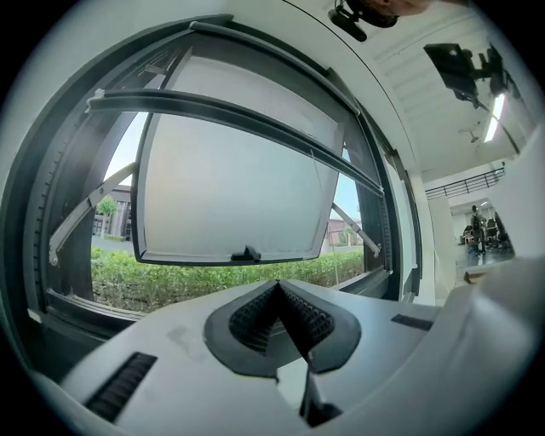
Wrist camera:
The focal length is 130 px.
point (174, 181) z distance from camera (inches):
13
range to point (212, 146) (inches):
14
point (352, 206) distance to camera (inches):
22
